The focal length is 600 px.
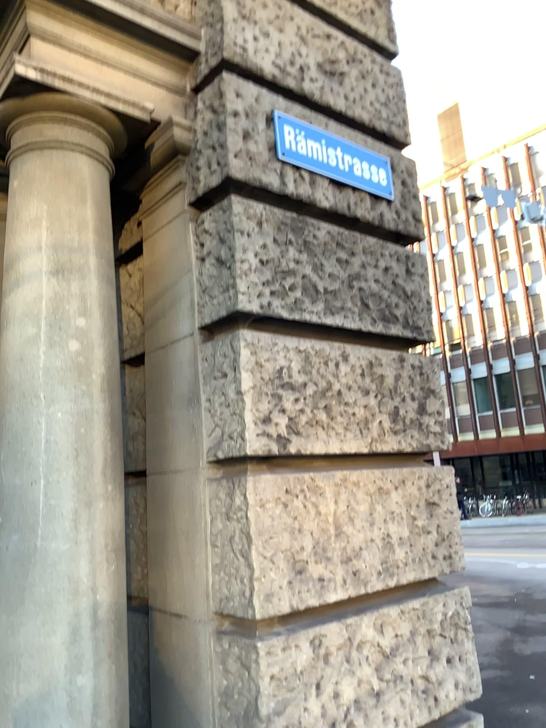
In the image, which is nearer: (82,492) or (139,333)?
(82,492)

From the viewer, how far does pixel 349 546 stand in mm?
2211

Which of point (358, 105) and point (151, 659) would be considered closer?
point (151, 659)

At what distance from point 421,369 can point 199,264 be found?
1.10 meters

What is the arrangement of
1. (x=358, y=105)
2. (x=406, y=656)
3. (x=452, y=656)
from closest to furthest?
(x=406, y=656) < (x=452, y=656) < (x=358, y=105)

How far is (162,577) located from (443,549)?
3.87 ft

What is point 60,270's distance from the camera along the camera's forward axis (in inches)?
78.5

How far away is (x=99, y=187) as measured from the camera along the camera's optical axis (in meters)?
2.17

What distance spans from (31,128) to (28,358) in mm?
830

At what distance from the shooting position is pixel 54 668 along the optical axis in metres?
1.73

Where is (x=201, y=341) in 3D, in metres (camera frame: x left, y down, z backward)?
(0.26, -0.06, -2.26)

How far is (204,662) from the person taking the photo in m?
2.06

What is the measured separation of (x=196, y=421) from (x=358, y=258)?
1.00 meters

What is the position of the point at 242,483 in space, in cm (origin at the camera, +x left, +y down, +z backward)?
(10, 43, -202)

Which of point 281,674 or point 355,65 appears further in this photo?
point 355,65

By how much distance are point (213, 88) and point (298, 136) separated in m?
0.39

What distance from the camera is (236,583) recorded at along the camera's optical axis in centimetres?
198

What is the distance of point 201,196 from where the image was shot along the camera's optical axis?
7.66 feet

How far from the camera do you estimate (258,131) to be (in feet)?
7.70

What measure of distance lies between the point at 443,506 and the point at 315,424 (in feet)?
2.65

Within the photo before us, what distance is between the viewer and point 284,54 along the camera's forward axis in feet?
8.40

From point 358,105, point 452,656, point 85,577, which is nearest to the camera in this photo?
point 85,577

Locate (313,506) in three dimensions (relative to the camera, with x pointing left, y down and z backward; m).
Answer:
(-0.15, 0.53, -2.14)
